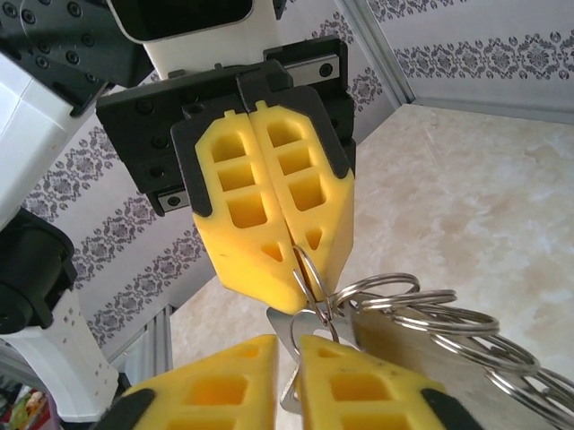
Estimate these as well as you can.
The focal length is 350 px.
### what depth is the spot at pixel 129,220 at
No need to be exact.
Roughly 73 cm

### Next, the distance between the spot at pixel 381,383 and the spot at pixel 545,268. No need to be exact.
Roughly 38 cm

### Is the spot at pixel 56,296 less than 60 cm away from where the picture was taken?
Yes

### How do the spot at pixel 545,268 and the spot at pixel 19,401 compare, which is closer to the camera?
The spot at pixel 545,268

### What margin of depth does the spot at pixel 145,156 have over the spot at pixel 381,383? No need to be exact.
Roughly 7 cm

